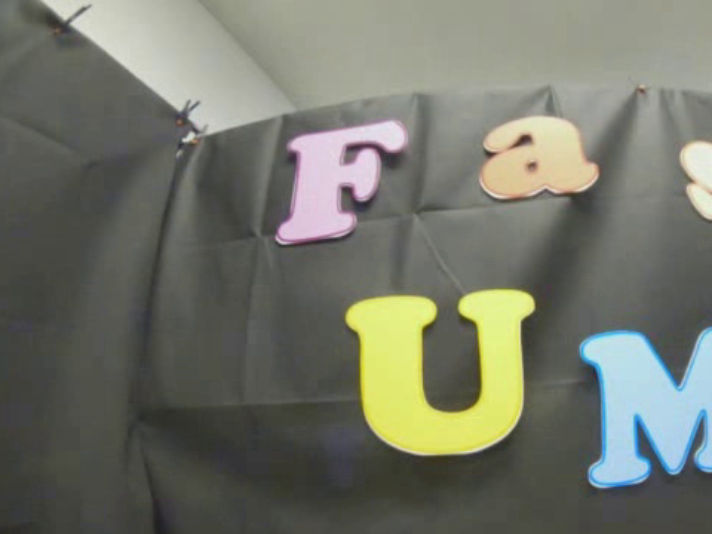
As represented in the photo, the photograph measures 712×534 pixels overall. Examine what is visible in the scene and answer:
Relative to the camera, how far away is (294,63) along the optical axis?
7.887 feet

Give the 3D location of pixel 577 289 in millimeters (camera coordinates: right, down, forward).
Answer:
(422, 40, 839)

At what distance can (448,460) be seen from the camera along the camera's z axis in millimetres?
786

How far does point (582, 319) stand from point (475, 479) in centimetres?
40.2

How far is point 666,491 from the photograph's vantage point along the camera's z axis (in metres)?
0.623

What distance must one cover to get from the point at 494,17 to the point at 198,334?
6.352 ft

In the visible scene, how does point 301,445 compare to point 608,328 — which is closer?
point 608,328

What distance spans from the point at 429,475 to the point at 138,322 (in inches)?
30.21

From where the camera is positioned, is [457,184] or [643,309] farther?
[457,184]

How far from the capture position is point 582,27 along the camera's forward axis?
69.64 inches

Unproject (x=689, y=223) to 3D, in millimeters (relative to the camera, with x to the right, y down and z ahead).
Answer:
(672, -143, 814)

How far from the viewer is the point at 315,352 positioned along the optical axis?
3.096 ft

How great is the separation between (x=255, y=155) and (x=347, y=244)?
1.380ft

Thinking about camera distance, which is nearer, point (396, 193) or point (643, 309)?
point (643, 309)

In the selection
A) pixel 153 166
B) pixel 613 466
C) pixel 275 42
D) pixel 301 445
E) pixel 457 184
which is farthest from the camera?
pixel 275 42

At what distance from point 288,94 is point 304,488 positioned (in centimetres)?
245.2

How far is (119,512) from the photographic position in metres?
0.800

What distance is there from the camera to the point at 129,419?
0.950 m

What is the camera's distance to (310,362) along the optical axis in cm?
93.7

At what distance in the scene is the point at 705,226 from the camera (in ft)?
2.625

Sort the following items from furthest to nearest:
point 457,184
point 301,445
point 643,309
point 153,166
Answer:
point 153,166 → point 457,184 → point 301,445 → point 643,309

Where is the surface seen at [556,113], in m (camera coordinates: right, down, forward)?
(0.435, -0.439, 1.012)

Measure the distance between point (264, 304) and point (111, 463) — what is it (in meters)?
0.515
